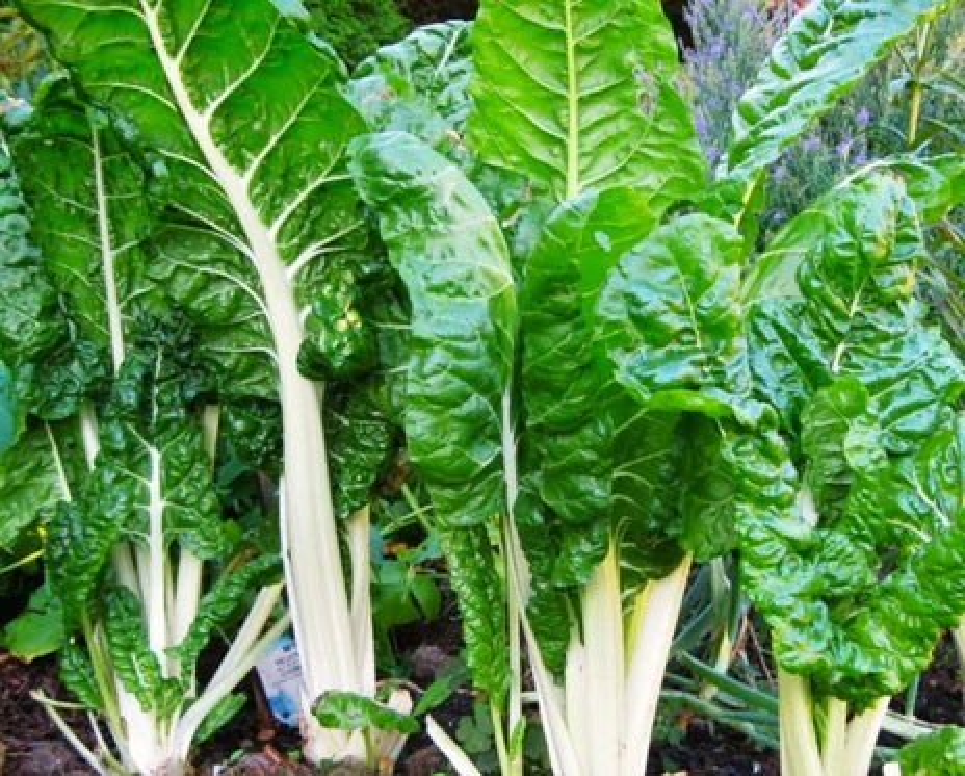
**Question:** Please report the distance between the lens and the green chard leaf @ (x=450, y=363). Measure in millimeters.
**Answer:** 1125 mm

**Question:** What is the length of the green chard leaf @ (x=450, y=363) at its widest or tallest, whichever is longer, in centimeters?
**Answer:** 34.0 cm

